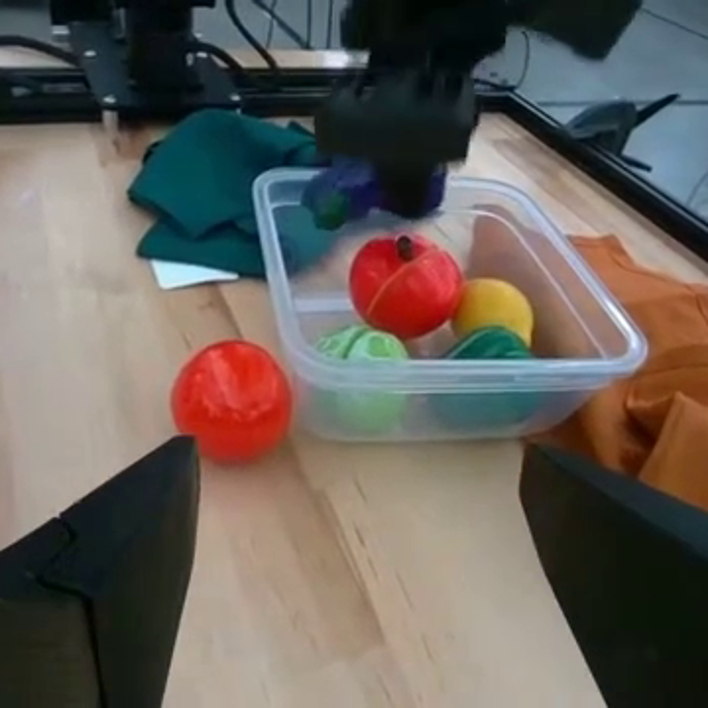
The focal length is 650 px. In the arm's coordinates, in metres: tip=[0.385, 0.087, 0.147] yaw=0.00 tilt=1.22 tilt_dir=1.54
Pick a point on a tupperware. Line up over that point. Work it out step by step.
Tupperware: at (439, 400)
Spot straight below the gripper: below the image
Error right in the image ≈ 0.063 m
Error up in the image ≈ 0.136 m
Image right, in the arm's axes = (cos(yaw), sin(yaw)) = (cos(0.00), sin(0.00)) = (1.000, 0.000)
Image up, in the arm's axes = (-sin(yaw), cos(yaw)) = (0.000, 1.000)
Move = error right × image right + error up × image up = 0.063 × (1.000, 0.000) + 0.136 × (0.000, 1.000) = (0.063, 0.136) m
New position = tip + move = (0.385, 0.087) + (0.063, 0.136) = (0.448, 0.223) m
Length of the move = √(0.063² + 0.136²) = 0.150 m
Already lined up (within 0.02 m)? 0.150 ≥ 0.02, so no
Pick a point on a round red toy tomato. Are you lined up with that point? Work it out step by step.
Round red toy tomato: at (229, 394)
Spot straight below the gripper: below the image
Error right in the image ≈ -0.030 m
Error up in the image ≈ 0.128 m
Image right, in the arm's axes = (cos(yaw), sin(yaw)) = (cos(0.00), sin(0.00)) = (1.000, 0.000)
Image up, in the arm's axes = (-sin(yaw), cos(yaw)) = (0.000, 1.000)
Move = error right × image right + error up × image up = -0.030 × (1.000, 0.000) + 0.128 × (0.000, 1.000) = (-0.030, 0.128) m
New position = tip + move = (0.385, 0.087) + (-0.030, 0.128) = (0.355, 0.215) m
Length of the move = √((-0.030)² + 0.128²) = 0.131 m
Lined up (within 0.02 m)? 0.131 ≥ 0.02, so no
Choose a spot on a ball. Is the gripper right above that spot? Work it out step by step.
Ball: at (490, 303)
Spot straight below the gripper: below the image
Error right in the image ≈ 0.104 m
Error up in the image ≈ 0.214 m
Image right, in the arm's axes = (cos(yaw), sin(yaw)) = (cos(0.00), sin(0.00)) = (1.000, 0.000)
Image up, in the arm's axes = (-sin(yaw), cos(yaw)) = (0.000, 1.000)
Move = error right × image right + error up × image up = 0.104 × (1.000, 0.000) + 0.214 × (0.000, 1.000) = (0.104, 0.214) m
New position = tip + move = (0.385, 0.087) + (0.104, 0.214) = (0.489, 0.301) m
Length of the move = √(0.104² + 0.214²) = 0.238 m
Lined up (within 0.02 m)? 0.238 ≥ 0.02, so no
